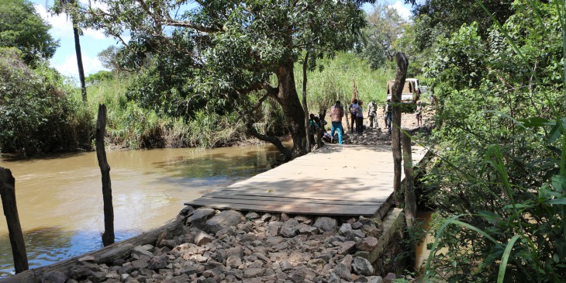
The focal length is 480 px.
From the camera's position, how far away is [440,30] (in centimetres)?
1570

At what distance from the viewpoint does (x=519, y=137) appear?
9.22ft

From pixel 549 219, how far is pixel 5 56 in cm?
2033

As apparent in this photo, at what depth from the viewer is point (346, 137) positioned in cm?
1612

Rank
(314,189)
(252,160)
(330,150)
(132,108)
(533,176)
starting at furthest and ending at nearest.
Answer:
(132,108) → (252,160) → (330,150) → (314,189) → (533,176)

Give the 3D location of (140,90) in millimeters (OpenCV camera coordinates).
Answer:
(-3707, -1333, 12492)

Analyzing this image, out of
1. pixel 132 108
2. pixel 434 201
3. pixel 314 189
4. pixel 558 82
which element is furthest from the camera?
pixel 132 108

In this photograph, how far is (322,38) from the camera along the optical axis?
10852mm

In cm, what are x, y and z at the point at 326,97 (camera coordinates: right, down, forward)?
(191, -193, 2092)

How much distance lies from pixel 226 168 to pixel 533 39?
39.2ft

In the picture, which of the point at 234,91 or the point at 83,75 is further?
the point at 83,75

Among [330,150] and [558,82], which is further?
[330,150]

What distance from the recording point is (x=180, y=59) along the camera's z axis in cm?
1193

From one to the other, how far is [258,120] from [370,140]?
506cm

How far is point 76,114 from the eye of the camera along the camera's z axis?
67.8 ft

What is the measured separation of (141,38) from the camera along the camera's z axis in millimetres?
11812

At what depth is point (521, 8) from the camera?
1830 mm

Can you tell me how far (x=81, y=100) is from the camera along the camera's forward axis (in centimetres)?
2122

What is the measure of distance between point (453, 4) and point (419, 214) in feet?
23.6

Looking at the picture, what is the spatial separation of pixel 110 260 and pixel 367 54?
39024 millimetres

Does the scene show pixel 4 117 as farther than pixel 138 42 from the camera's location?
Yes

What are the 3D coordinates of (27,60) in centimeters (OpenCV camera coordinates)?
(-1485, -473, 2788)

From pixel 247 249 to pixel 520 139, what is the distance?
2984 mm
